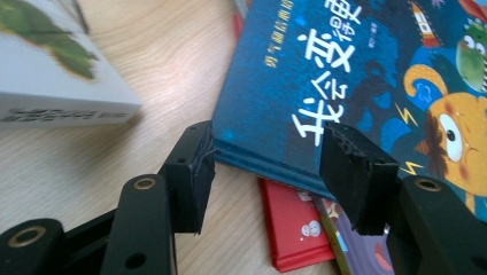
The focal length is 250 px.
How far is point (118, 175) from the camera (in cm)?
13.8
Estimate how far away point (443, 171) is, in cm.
16.9
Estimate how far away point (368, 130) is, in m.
0.158
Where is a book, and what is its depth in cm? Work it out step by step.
Position in the image: (298, 240)
Opposite edges: (267, 227), (317, 213)
Apparent size = sqrt((317 - 267)**2 + (227 - 213)**2) = 52 px
Real size ~ 3.2 cm
Distance = focal length * real size / apparent size = 250 * 3.2 / 52 = 15.4 cm
